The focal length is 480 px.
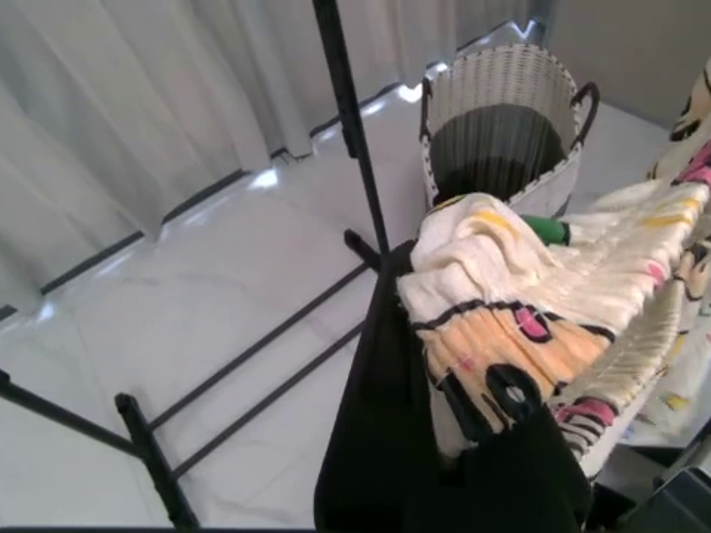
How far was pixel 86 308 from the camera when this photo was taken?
1428 mm

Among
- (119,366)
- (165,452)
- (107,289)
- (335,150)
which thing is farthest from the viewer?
(335,150)

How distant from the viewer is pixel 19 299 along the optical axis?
1.39 m

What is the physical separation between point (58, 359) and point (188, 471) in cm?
54.7

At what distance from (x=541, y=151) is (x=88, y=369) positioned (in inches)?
51.24

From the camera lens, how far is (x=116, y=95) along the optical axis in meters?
1.30

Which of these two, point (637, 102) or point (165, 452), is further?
point (637, 102)

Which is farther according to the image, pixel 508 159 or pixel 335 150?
pixel 335 150

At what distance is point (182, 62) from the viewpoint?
4.378 ft

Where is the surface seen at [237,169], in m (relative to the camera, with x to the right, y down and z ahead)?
(-0.384, -0.321, 1.609)

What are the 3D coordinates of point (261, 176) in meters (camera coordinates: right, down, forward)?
(-0.309, -0.299, 1.621)

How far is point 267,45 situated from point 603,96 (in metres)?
1.09

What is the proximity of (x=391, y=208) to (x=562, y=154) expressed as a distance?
549 millimetres

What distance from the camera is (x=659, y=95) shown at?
1392 millimetres

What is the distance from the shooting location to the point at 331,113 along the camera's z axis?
168.4 cm

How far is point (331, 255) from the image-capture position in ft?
4.53

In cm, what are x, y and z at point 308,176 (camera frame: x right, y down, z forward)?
(-14.9, -29.5, 159.3)

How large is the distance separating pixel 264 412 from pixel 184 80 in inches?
36.92

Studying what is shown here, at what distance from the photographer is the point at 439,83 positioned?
1012mm

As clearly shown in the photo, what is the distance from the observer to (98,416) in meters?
1.21

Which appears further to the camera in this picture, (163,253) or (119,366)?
(163,253)

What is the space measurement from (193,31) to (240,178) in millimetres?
480

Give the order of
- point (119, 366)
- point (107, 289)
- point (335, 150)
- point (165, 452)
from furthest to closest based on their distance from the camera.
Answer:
point (335, 150)
point (107, 289)
point (119, 366)
point (165, 452)
